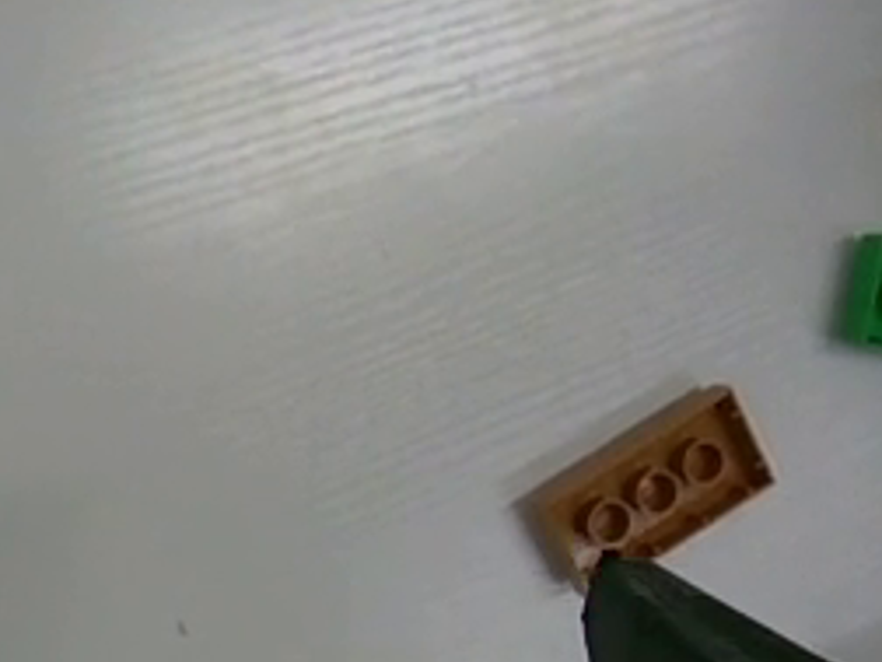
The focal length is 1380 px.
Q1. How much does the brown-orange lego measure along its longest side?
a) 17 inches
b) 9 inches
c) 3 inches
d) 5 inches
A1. c)

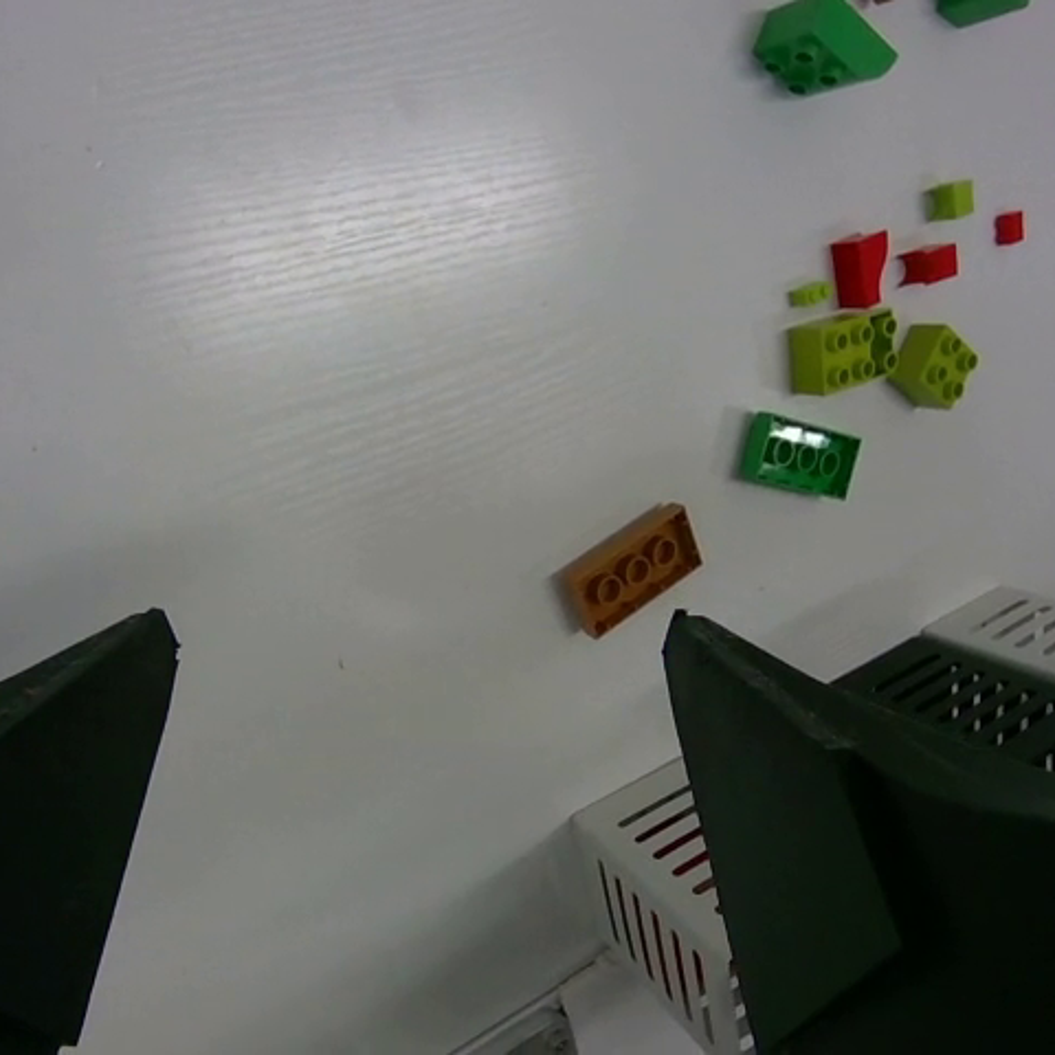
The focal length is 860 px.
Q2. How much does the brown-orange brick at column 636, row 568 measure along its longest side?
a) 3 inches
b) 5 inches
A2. a)

